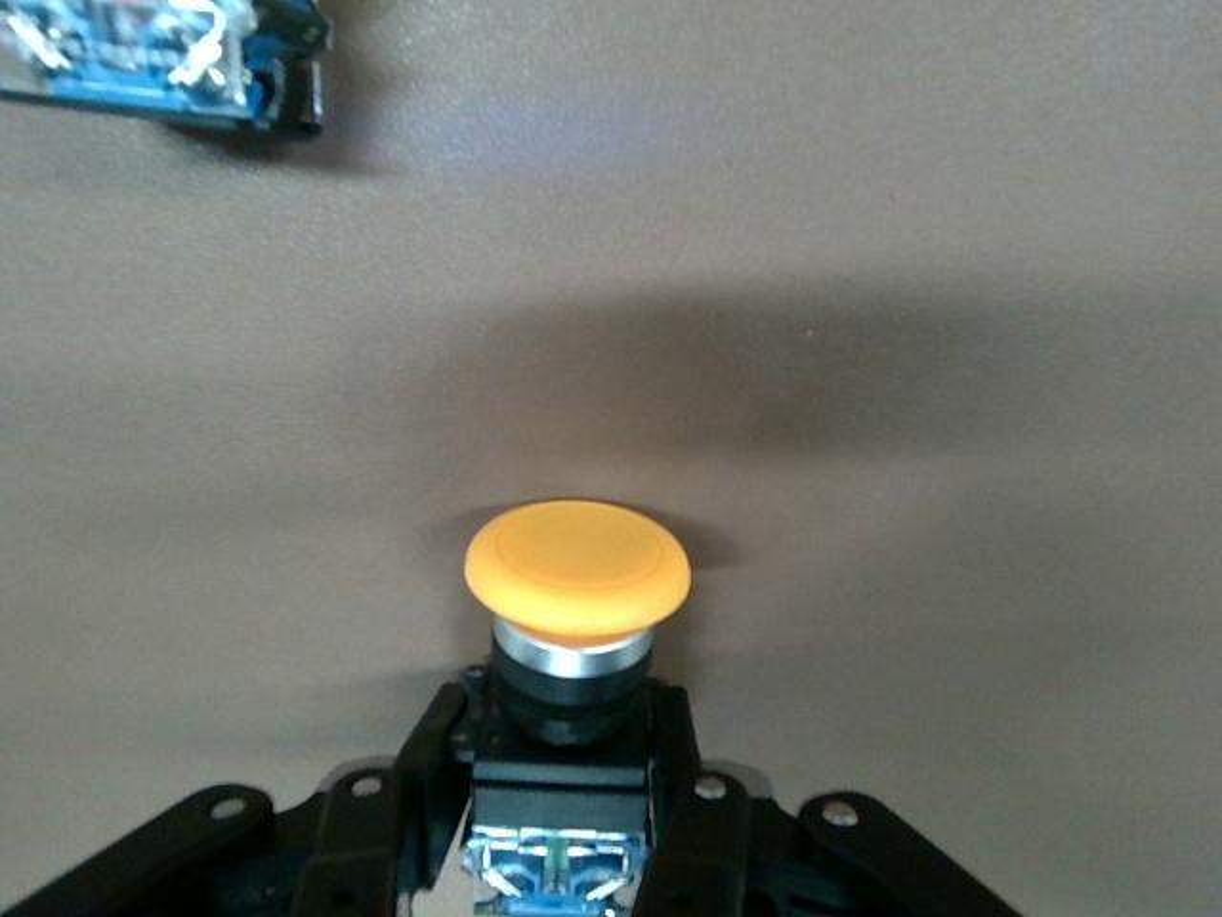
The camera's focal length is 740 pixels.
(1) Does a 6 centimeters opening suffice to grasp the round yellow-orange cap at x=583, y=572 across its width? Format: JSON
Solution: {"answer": true}
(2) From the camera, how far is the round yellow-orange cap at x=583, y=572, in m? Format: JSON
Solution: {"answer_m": 0.121}
